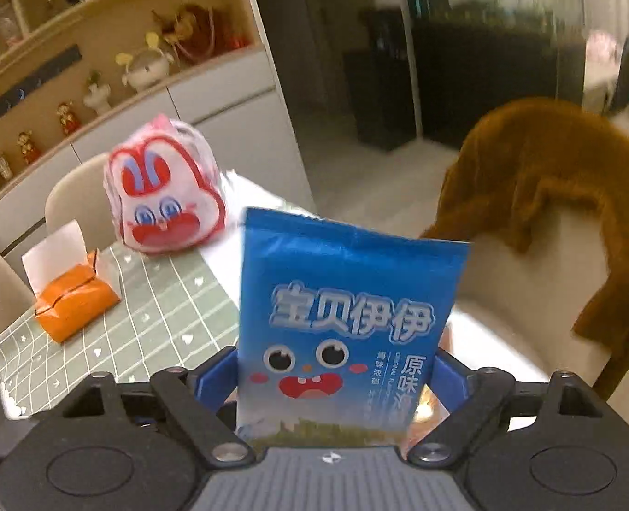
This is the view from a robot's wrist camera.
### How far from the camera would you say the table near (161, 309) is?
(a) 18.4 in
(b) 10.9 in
(a) 18.4 in

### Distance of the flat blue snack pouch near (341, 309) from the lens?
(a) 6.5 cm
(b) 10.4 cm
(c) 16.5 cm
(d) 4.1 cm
(b) 10.4 cm

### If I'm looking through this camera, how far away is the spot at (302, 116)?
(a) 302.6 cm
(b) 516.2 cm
(a) 302.6 cm

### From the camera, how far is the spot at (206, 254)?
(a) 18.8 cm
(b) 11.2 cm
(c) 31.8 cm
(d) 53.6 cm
(d) 53.6 cm

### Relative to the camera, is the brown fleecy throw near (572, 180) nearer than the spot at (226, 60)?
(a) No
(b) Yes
(b) Yes

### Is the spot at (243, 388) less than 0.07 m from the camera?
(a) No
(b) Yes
(a) No

